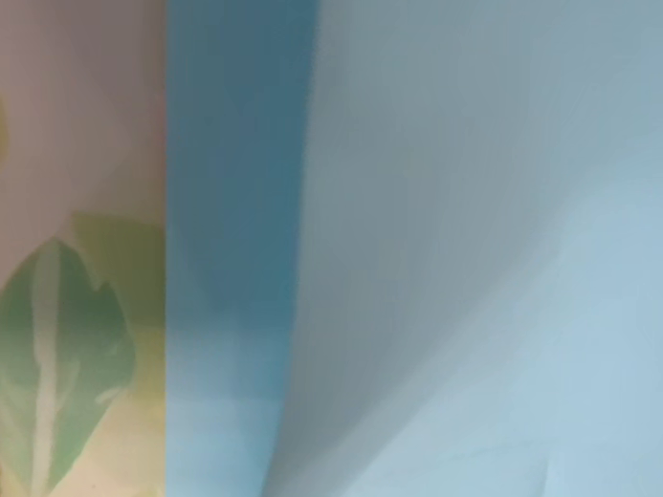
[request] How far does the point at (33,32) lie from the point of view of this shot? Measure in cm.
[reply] 7.8
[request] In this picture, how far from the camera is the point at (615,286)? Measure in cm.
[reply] 11.5
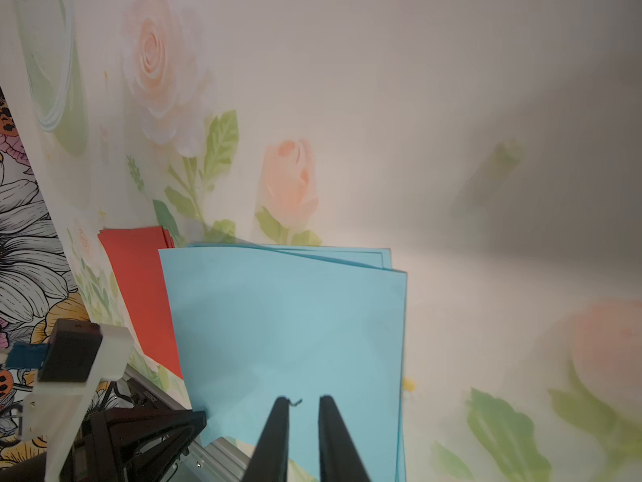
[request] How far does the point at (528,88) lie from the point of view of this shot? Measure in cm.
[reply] 10.0
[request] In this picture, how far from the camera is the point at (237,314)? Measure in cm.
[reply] 21.3
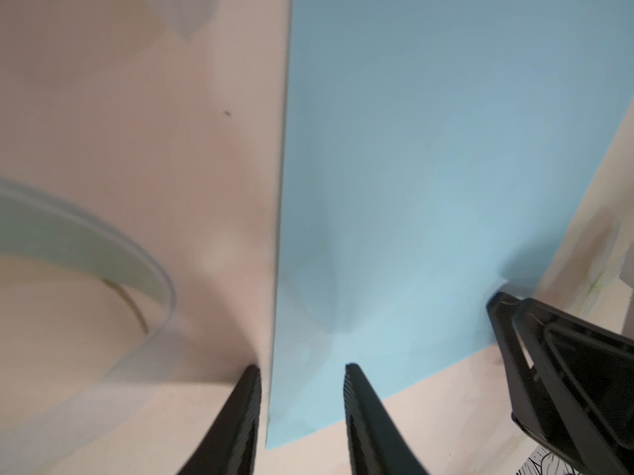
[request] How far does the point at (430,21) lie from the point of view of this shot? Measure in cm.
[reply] 7.0
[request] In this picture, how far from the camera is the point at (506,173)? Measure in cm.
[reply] 11.3
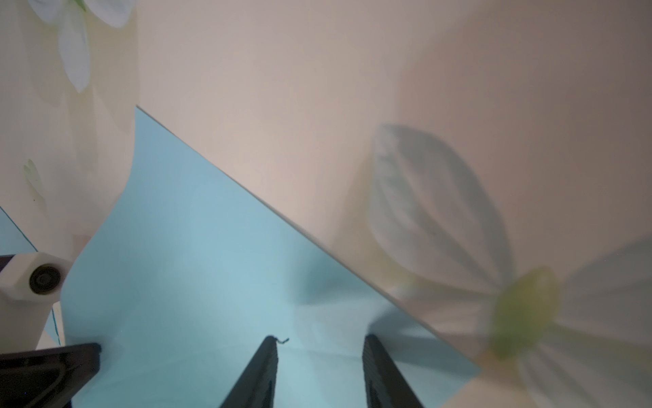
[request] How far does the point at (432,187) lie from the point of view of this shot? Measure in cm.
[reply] 7.5
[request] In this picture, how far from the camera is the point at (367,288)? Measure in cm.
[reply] 9.3
